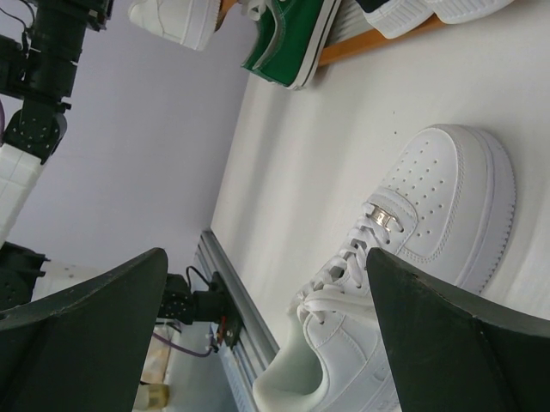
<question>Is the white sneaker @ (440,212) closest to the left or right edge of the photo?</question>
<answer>Right.</answer>
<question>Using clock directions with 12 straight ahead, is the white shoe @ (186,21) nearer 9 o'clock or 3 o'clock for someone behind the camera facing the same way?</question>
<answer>9 o'clock.</answer>
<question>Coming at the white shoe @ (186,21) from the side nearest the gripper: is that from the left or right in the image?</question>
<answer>Right.</answer>
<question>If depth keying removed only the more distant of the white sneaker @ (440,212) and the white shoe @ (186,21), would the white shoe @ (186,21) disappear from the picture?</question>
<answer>Yes.</answer>
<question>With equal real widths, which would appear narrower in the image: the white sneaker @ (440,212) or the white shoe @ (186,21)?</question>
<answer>The white shoe.</answer>
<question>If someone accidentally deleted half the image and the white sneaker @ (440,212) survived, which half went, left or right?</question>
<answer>Left.</answer>
